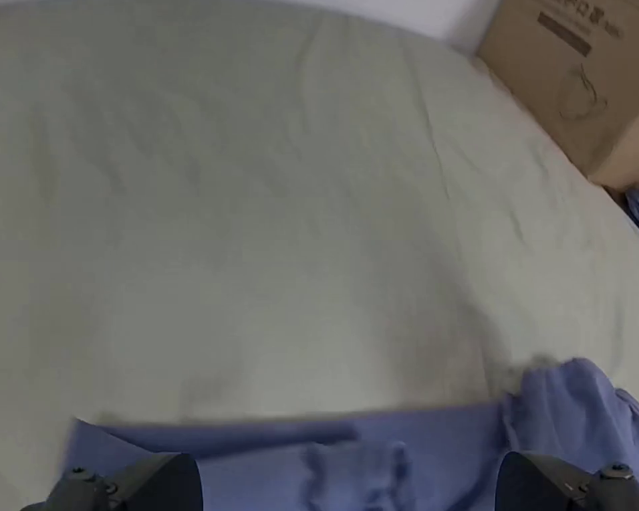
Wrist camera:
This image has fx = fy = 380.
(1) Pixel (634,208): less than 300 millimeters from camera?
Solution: No
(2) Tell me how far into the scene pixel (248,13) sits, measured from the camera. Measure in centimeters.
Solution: ~69.7 centimeters
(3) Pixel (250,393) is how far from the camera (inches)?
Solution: ~9.0 inches
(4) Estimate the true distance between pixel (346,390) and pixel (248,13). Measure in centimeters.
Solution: ~77.4 centimeters
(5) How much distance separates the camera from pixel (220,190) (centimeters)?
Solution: ~33.8 centimeters
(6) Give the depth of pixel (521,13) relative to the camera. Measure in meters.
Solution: ~0.796 meters
